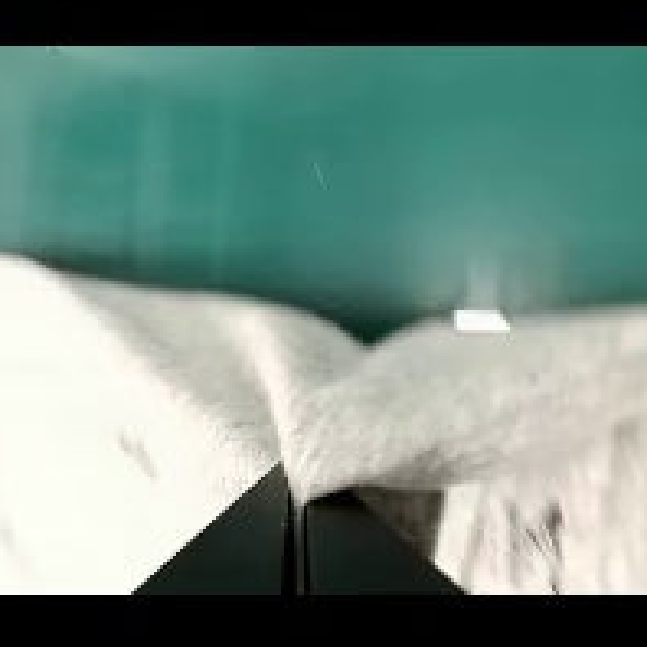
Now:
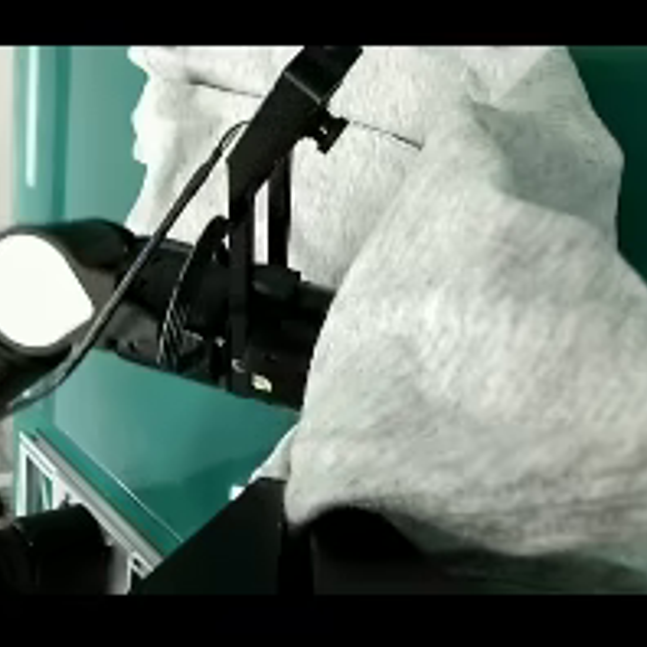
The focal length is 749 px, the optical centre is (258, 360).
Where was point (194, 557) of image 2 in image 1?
on the gripper
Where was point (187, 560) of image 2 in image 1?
on the gripper
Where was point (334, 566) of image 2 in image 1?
on the gripper
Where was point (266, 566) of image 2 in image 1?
on the gripper
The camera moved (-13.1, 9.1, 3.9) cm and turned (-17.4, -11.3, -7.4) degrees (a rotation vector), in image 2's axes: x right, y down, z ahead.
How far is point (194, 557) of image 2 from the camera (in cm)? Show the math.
Match in image 1: it moves with the camera, so can't triangulate
Depth by eye ≈ 11.7 cm
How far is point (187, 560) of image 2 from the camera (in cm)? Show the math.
Match in image 1: it moves with the camera, so can't triangulate
Depth by eye ≈ 11.6 cm
